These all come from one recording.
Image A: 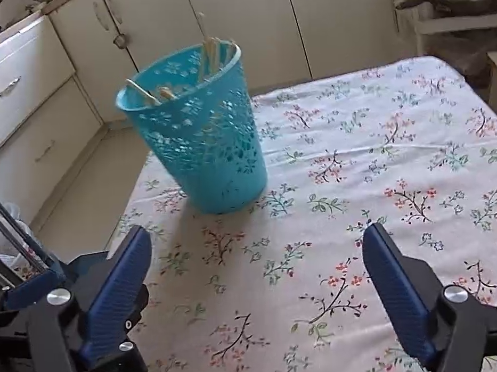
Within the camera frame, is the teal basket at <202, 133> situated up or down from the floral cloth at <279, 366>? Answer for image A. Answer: up
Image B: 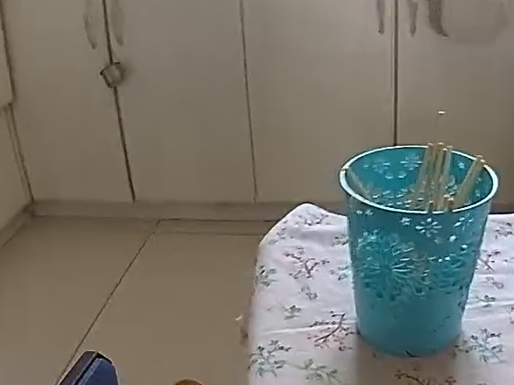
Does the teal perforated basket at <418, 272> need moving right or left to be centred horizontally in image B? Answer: left
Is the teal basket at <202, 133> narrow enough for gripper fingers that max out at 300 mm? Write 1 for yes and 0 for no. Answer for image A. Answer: 1
